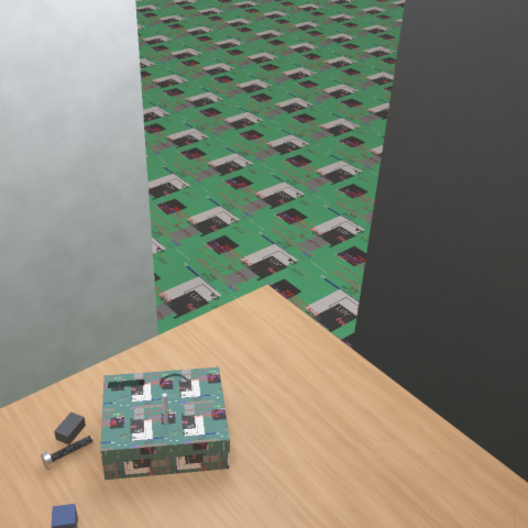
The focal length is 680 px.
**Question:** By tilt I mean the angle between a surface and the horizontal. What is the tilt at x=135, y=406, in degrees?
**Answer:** Approximately 0 deg.

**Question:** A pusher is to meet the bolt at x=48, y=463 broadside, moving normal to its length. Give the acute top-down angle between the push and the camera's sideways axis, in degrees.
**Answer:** Approximately 51 deg.

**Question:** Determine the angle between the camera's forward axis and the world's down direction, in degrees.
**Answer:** Approximately 55 deg.

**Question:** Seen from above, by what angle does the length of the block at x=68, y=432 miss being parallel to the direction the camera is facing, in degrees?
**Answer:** Approximately 21 deg.

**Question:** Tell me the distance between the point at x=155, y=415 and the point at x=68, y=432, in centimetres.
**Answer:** Approximately 11 centimetres.

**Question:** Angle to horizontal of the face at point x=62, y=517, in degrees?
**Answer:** Approximately 0 deg.

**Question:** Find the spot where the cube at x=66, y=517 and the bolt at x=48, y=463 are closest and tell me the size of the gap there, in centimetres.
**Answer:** Approximately 6 centimetres.

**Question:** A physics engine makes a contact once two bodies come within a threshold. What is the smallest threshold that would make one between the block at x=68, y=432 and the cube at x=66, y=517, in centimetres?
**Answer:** Approximately 9 centimetres.

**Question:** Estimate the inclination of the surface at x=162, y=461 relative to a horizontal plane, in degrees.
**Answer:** Approximately 90 deg.

